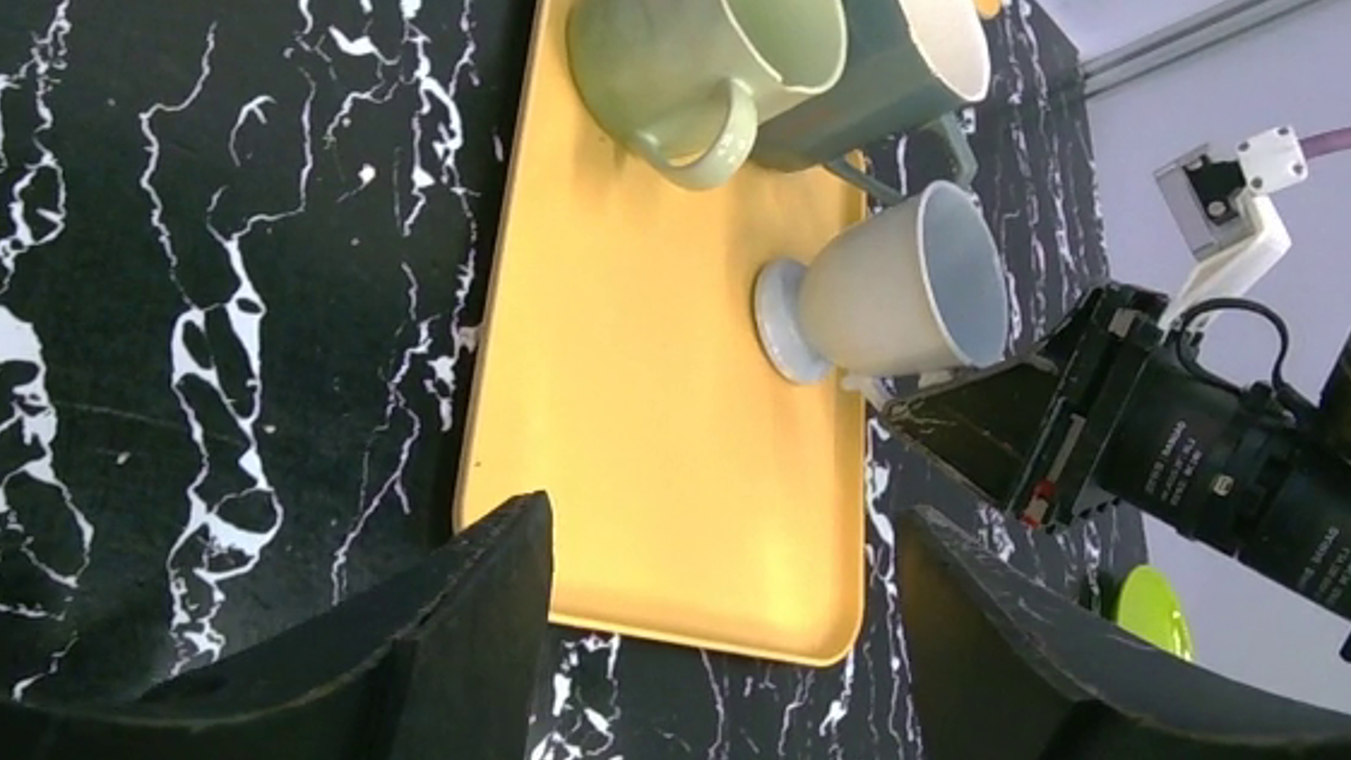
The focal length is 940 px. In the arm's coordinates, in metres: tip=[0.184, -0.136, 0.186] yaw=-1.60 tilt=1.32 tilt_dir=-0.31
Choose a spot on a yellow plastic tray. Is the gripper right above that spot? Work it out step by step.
Yellow plastic tray: at (669, 448)
Where the gripper would land: (272, 610)
Error right in the picture ~ 0.149 m
Error up in the picture ~ 0.080 m
Picture right, in the arm's axes = (cos(yaw), sin(yaw)) = (cos(-1.60), sin(-1.60)) = (-0.029, -1.000)
Picture up, in the arm's axes = (-sin(yaw), cos(yaw)) = (1.000, -0.029)
Move = error right * picture right + error up * picture up = 0.149 * (-0.029, -1.000) + 0.080 * (1.000, -0.029) = (0.076, -0.151) m
Goal = tip + move = (0.184, -0.136) + (0.076, -0.151) = (0.260, -0.287) m
Distance to move = sqrt(0.076**2 + (-0.151)**2) = 0.169 m
Lined up (within 0.02 m)? 0.169 >= 0.02, so no
